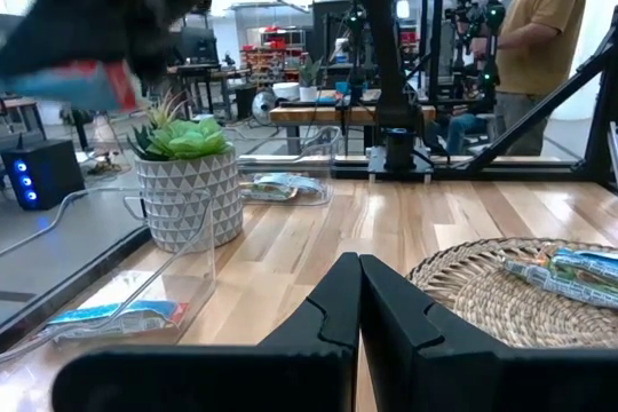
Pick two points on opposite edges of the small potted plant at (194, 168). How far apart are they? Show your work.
True size ≈ 12.5 cm
Edges: (139, 183), (236, 158)
Apparent size = sqrt((236 - 139)^2 + (183 - 158)^2) = 100 px
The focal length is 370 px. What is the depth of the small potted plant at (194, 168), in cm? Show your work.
Distance from the camera = focal length * true size / apparent size = 370 * 12.5 / 100 = 46.2 cm
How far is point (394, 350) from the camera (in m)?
0.07
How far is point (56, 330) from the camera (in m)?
0.33
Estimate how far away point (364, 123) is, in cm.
181.2
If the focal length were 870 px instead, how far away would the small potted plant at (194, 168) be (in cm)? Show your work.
Distance from the camera = focal length * true size / apparent size = 870 * 12.5 / 100 = 108.8 cm
